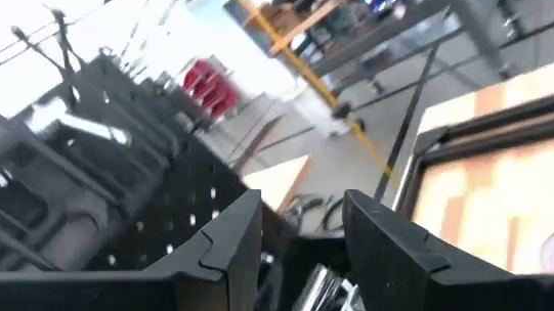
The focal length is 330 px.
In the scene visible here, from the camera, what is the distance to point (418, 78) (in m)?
2.73

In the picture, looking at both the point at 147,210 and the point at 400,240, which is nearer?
the point at 400,240

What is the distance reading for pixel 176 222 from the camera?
23.7 centimetres

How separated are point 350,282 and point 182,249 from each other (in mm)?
174

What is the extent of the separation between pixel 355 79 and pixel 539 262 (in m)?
2.39

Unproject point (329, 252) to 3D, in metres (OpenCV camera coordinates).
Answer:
(0.037, 0.068, 0.235)

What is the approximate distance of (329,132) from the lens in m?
3.20

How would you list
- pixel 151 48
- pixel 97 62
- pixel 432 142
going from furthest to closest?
pixel 151 48, pixel 432 142, pixel 97 62

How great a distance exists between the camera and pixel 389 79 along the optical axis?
10.303 feet

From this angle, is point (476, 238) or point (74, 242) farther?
point (476, 238)

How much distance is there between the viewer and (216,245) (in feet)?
0.22

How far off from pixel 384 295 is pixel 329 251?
6.27 inches

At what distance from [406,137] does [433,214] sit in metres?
1.89

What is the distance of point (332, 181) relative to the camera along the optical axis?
8.662 ft

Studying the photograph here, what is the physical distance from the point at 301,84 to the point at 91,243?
273.4 cm

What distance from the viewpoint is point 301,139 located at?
3822 millimetres

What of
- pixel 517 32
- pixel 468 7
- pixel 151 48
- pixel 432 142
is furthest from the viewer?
pixel 151 48

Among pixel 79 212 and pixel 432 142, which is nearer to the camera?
pixel 79 212

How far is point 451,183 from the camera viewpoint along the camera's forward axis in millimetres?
511

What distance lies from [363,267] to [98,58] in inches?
8.66

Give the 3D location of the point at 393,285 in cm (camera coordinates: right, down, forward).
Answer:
(2.6, 3.0, 7.5)

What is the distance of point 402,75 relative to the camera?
9.795 ft

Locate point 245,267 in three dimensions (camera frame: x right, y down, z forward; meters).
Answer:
(-0.007, 0.024, 0.071)
